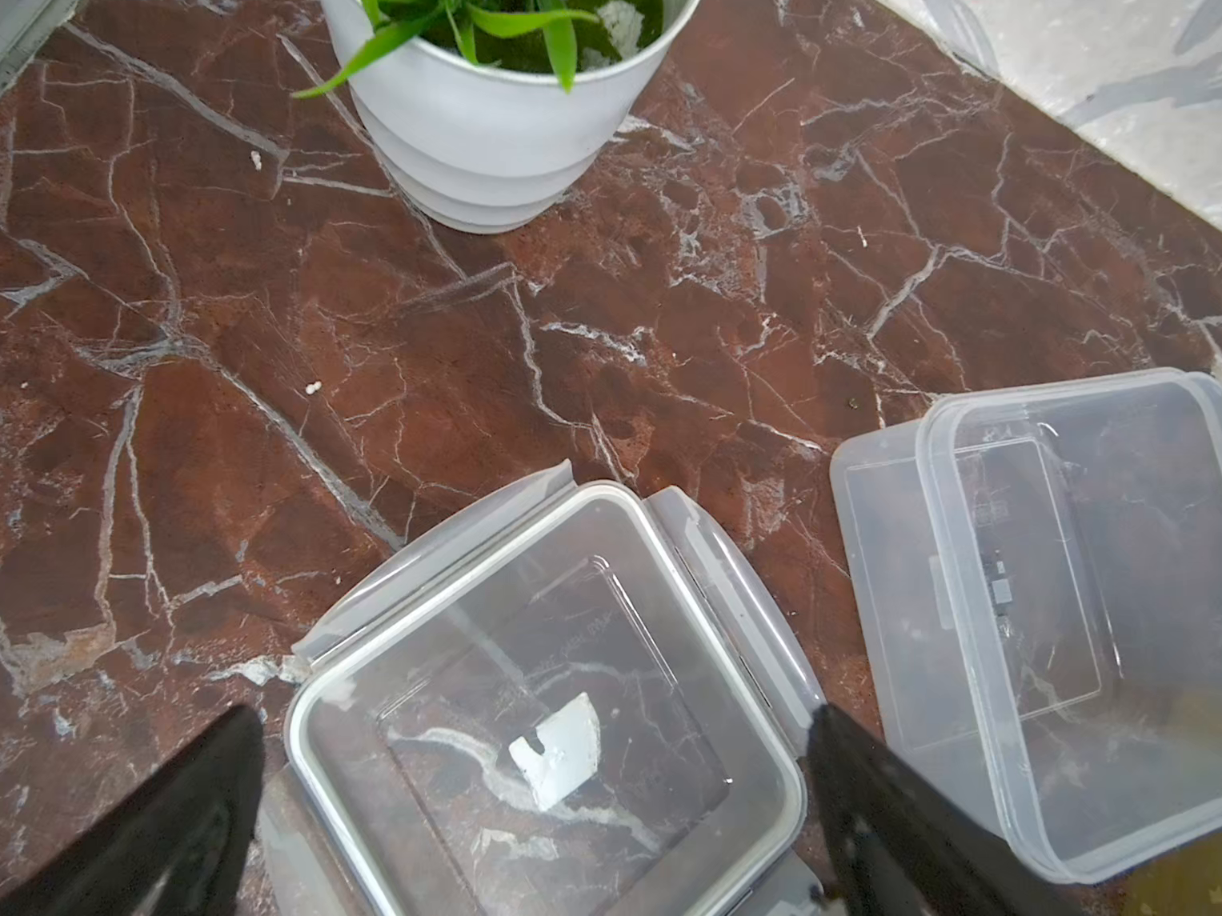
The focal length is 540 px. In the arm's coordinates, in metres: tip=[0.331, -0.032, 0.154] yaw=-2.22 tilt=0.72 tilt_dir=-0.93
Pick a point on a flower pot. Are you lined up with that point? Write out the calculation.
Flower pot: pixel (486, 141)
Where the gripper would land if lowered vertically: (462, 632)
Error right in the image ~ -0.005 m (as if seen from straight overhead; perspective puts the point's pixel right of the landing spot)
Error up in the image ~ 0.152 m
Image right, in the arm's axes = (cos(yaw), sin(yaw)) = (cos(-2.22), sin(-2.22)) = (-0.605, -0.797)
Image up, in the arm's axes = (-sin(yaw), cos(yaw)) = (0.797, -0.605)
Move = error right * image right + error up * image up = -0.005 * (-0.605, -0.797) + 0.152 * (0.797, -0.605) = (0.124, -0.088) m
New position = tip + move = (0.331, -0.032) + (0.124, -0.088) = (0.455, -0.120) m
Distance to move = sqrt(0.124**2 + (-0.088)**2) = 0.152 m
Lined up (within 0.02 m)? 0.152 >= 0.02, so no
